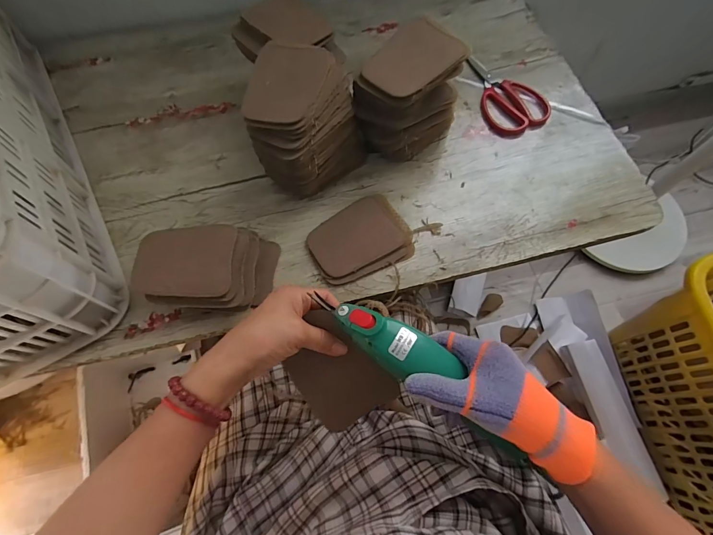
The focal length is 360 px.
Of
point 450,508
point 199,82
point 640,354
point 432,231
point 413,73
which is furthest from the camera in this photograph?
point 640,354

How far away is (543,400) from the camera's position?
0.291 m

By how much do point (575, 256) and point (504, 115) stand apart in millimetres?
663

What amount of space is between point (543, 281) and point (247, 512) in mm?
975

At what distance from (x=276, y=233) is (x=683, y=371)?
31.47 inches

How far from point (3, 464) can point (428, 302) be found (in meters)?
1.189

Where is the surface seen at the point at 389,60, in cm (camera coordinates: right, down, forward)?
(4.1, -25.6, 44.7)

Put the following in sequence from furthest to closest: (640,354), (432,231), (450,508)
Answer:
(640,354) > (432,231) > (450,508)

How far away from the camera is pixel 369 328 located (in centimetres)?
30.9

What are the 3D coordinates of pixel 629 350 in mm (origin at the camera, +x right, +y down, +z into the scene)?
(649, 198, 861)

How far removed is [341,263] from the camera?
471 millimetres

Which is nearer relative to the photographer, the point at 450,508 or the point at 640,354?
the point at 450,508

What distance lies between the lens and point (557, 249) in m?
0.487

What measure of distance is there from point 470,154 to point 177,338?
483mm

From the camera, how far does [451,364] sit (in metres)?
0.311

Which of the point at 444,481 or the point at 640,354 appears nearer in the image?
the point at 444,481

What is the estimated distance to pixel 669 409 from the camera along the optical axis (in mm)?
742

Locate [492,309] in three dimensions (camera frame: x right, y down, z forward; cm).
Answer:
(38.2, 11.9, 102.2)

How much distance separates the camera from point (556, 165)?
54.1 cm

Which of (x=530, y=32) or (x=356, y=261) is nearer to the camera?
(x=356, y=261)

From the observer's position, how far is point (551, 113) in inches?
22.96

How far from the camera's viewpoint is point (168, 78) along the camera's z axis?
2.081ft

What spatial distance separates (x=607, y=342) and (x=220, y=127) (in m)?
1.003
